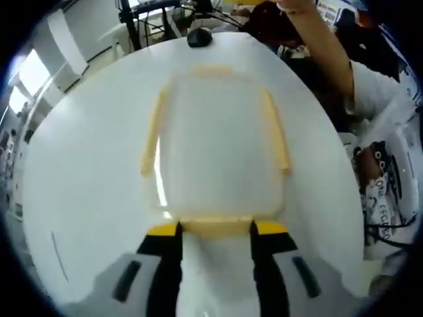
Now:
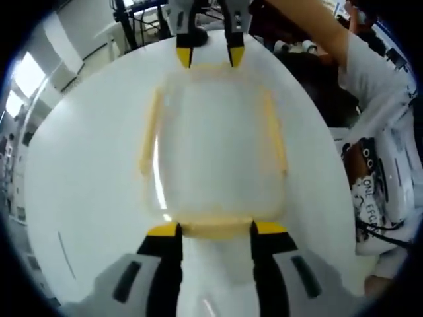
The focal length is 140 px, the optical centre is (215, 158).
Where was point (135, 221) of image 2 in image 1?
[130, 227]
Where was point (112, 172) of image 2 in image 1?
[108, 173]
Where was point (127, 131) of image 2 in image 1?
[126, 131]
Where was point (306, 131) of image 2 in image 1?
[315, 133]
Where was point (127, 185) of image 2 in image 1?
[123, 188]
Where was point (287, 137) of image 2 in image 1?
[297, 140]
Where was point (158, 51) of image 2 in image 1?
[162, 52]
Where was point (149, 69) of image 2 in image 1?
[151, 68]
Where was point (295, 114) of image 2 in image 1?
[303, 116]
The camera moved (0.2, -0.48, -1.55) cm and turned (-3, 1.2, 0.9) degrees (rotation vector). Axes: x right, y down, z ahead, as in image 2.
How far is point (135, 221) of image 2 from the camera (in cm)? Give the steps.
Same point in image 1: (130, 227)
Lens distortion: too large to triangulate
Depth by eye ≈ 13.7 cm
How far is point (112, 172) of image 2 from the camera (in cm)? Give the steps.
Same point in image 1: (108, 173)
Lens distortion: too large to triangulate
Depth by eye ≈ 15.5 cm
